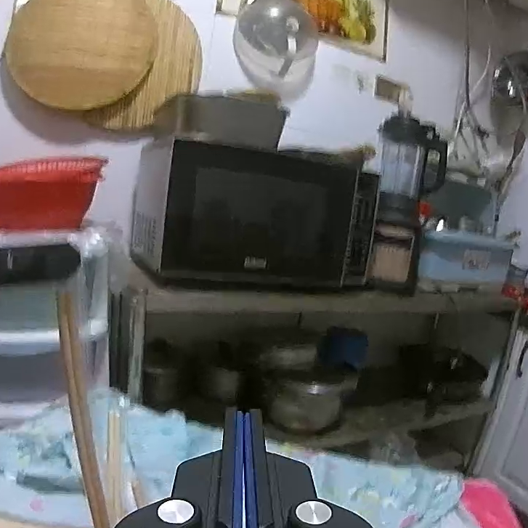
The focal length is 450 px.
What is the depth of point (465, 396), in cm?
127.7
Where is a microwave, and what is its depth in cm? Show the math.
Location: (218, 214)
Edge pixels: (244, 284), (262, 150)
Apparent size = √((262 - 244)² + (284 - 150)²) = 135 px
Physical size ≈ 26.2 cm
Depth = focal length × physical size / apparent size = 450 × 26.2 / 135 = 87.3 cm
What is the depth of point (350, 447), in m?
1.153
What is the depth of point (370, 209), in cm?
94.0
